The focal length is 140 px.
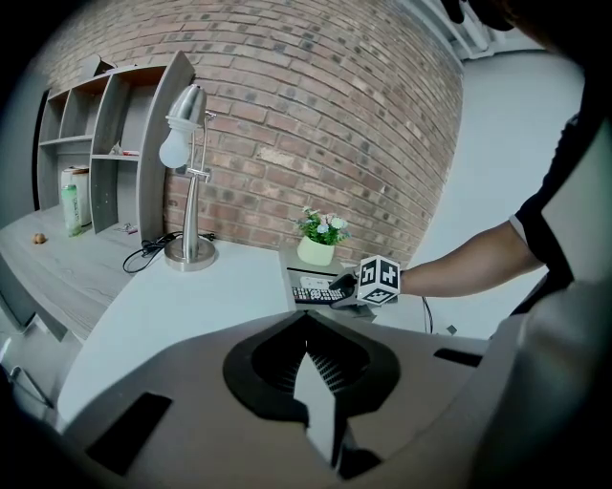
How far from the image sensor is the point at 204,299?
0.272 meters

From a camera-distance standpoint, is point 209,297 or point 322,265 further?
point 322,265

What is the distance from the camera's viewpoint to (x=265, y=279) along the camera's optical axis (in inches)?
16.28

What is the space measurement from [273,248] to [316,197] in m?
0.273

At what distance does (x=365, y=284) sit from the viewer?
0.278 m

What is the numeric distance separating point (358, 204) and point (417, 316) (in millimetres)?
536

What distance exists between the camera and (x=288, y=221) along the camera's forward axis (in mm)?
556

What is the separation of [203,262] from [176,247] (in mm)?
98

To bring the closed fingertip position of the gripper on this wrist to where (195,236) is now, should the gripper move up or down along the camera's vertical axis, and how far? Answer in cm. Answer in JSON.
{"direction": "up", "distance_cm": 6.8}

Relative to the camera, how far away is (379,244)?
73.3 centimetres

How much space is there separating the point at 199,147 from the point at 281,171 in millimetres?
295

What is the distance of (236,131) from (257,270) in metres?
0.460

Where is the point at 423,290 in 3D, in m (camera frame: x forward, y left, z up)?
(0.269, -0.277, -0.115)

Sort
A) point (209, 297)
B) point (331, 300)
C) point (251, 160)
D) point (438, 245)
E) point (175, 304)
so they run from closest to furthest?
point (175, 304) → point (209, 297) → point (331, 300) → point (251, 160) → point (438, 245)

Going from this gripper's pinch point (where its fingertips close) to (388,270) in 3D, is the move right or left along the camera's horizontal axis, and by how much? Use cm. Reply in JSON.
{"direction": "right", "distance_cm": 16.4}

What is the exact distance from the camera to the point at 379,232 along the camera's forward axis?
699mm

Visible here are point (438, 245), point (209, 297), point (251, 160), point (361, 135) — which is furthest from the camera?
point (438, 245)

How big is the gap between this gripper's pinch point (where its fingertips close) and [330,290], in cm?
33.3

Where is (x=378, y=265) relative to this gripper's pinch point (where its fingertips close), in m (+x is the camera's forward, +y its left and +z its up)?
(0.155, -0.140, 0.005)

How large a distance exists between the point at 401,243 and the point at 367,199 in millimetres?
408

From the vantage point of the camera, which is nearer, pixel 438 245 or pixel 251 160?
pixel 251 160

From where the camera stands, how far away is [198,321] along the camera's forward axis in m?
0.222

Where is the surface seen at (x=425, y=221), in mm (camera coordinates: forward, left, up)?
(766, -784, 133)

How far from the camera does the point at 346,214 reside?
0.607m

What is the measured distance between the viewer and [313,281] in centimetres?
43.8

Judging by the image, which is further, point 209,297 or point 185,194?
point 185,194

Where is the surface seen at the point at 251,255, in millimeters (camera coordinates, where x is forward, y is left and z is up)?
(500, 188, -50)
